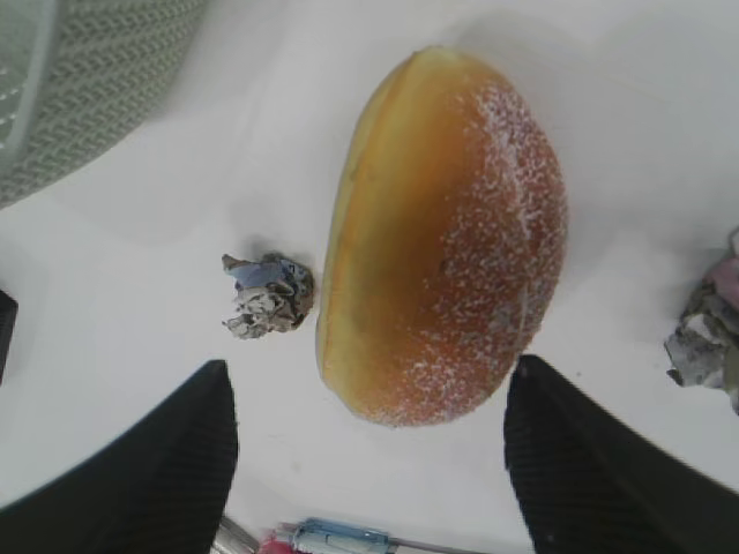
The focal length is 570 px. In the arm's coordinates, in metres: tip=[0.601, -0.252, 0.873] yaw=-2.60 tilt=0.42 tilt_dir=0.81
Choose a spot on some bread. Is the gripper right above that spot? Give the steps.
Bread: pixel (445, 256)
Spot straight below the gripper: (400, 318)
Error right in the image ≈ 0.009 m
Error up in the image ≈ 0.018 m
Image right, in the arm's axes = (cos(yaw), sin(yaw)) = (cos(-2.60), sin(-2.60)) = (-0.857, -0.516)
Image up, in the arm's axes = (-sin(yaw), cos(yaw)) = (0.516, -0.857)
Move = error right × image right + error up × image up = 0.009 × (-0.857, -0.516) + 0.018 × (0.516, -0.857) = (0.002, -0.020) m
New position = tip + move = (0.601, -0.252) + (0.002, -0.020) = (0.603, -0.272) m
Distance to move = √(0.002² + (-0.020)²) = 0.02010 m
Lined up (within 0.02 m)? 0.02010 ≥ 0.02, so no
